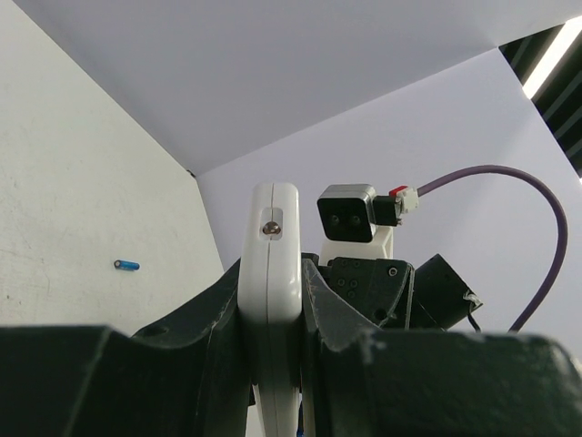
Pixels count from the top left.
Q: distance from camera to the slim white remote control at 273,218?
A: 0.07 metres B: 0.15 metres C: 0.10 metres D: 0.05 metres
A: C
Q: Report the depth difference of the surface at 127,270 with respect to the surface at 449,267.
A: 0.30 metres B: 0.18 metres C: 0.50 metres D: 0.84 metres
A: B
Q: Please verify whether the lens is less than 2 metres from the surface at 152,169.
A: Yes B: No
A: A
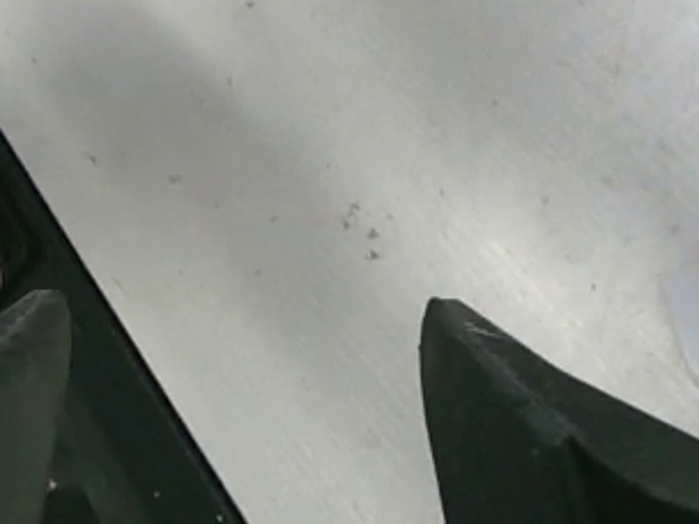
Q: distance from camera to the surface at 8,389?
A: 0.40 metres B: 0.21 metres C: 0.11 metres
A: C
Q: Report the depth difference of the surface at 157,442 with respect to the surface at 392,28.
A: 0.04 metres B: 0.06 metres
A: B
Q: Please verify whether the lens is less than 0.21 metres from the surface at 125,5.
A: Yes B: No
A: B
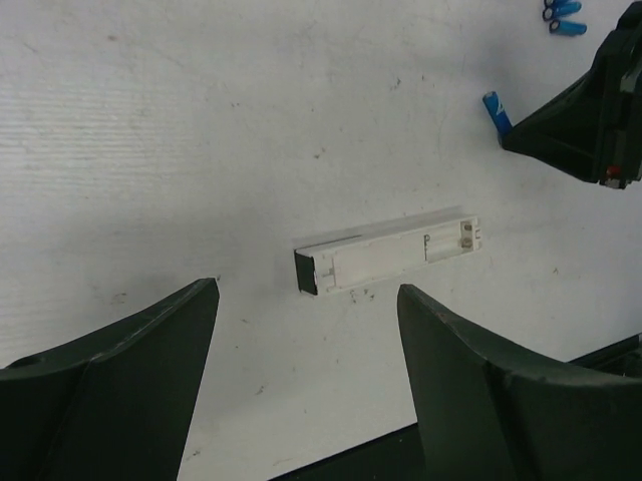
Q: distance from camera to the surface at 208,210?
A: 0.12 metres B: 0.22 metres C: 0.41 metres
A: B
Q: Report the depth difference of the single remote control at 386,251 with respect to the surface at 165,259.
A: 0.02 metres B: 0.07 metres C: 0.03 metres D: 0.04 metres
A: D
Q: Please verify whether the lens is less than 0.2 metres from the surface at 437,162.
A: Yes B: No
A: B
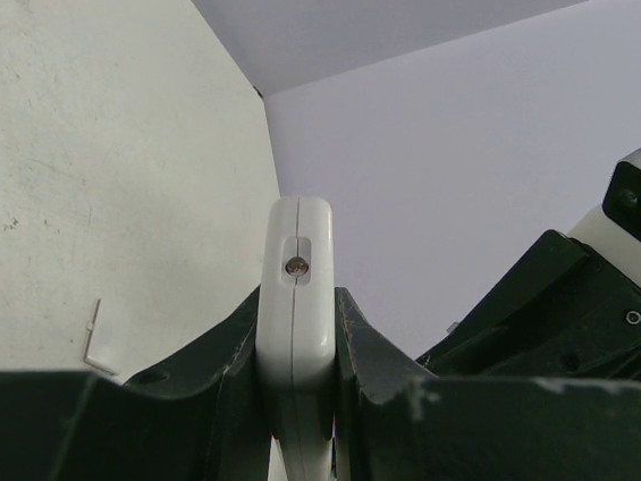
Q: distance from camera to the remote control at 296,226?
A: 0.05 metres B: 0.03 metres C: 0.01 metres D: 0.11 metres
A: D
Q: Please verify whether the lens is less than 0.63 metres from the surface at 56,120.
A: No B: Yes
A: B
